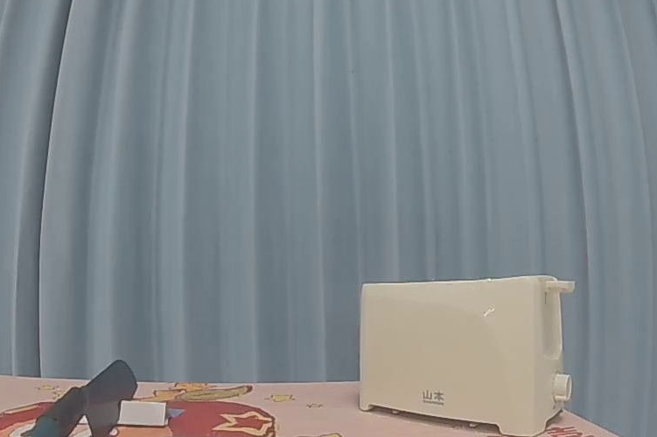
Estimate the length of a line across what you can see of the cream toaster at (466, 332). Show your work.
True span: about 14.8 cm
Edges: (465, 421), (467, 281)
Span in the image = sqrt((467 - 465)^2 + (421 - 281)^2) = 140 px
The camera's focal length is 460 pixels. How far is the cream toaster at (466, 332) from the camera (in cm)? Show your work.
Distance = focal length * true span / span in the image = 460 * 14.8 / 140 = 48.6 cm
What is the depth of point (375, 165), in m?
1.240
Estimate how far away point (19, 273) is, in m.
1.198
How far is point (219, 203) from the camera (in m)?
1.240
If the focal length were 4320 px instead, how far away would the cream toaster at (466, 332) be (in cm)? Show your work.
Distance = focal length * true span / span in the image = 4320 * 14.8 / 140 = 456.7 cm
